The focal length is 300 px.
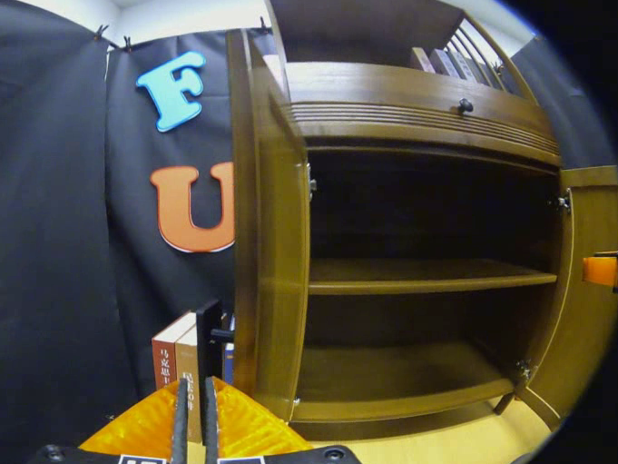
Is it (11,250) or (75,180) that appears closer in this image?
(11,250)

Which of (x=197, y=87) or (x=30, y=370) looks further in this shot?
(x=197, y=87)

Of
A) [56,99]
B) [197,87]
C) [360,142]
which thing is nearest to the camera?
[360,142]

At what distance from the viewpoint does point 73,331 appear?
52.4cm

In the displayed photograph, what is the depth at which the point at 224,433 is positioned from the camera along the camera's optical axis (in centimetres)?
7.6

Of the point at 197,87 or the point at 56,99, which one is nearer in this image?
the point at 56,99

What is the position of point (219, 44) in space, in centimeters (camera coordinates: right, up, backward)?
(-24.1, 77.8, -81.2)

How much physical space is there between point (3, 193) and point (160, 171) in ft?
1.484

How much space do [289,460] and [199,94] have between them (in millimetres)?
967

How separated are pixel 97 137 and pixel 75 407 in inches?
36.26

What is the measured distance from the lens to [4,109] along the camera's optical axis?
1.129ft

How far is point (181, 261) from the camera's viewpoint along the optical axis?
0.768 m

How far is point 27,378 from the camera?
0.359 meters

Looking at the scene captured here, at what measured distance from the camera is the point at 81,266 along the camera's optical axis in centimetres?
57.5

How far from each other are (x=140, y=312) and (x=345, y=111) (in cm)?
83.0

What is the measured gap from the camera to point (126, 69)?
727mm

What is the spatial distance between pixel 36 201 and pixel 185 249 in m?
0.441

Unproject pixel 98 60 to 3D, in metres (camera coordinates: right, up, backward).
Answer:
(-0.610, 0.688, -0.616)

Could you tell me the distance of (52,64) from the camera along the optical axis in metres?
0.456

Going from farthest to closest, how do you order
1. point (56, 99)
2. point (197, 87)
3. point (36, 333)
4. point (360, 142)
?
1. point (197, 87)
2. point (56, 99)
3. point (36, 333)
4. point (360, 142)

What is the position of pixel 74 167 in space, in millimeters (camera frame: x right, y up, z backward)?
(-596, 217, -567)

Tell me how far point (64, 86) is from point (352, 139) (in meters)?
0.807

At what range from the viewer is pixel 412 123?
1.186 feet
